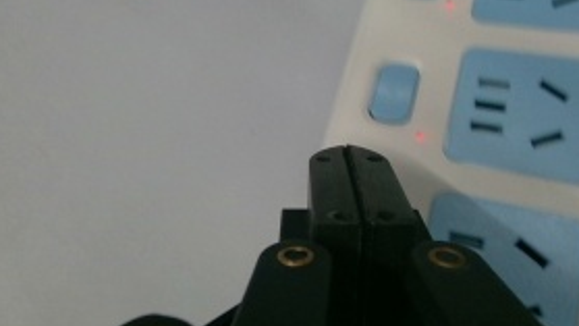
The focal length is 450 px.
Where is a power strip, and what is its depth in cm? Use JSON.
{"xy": [480, 92], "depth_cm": 11.7}
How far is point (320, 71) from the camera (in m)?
0.163
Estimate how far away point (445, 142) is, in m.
0.115
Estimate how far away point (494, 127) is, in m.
0.113
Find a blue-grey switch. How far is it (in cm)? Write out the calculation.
Position in the image: (391, 102)
Opposite edges: (375, 89), (413, 98)
Size in the image = √((413 − 375)² + (98 − 89)²) = 39 px
Real size ≈ 1.1 cm
Distance = focal length × real size ÷ size in the image = 450 × 1.1 ÷ 39 = 12.7 cm
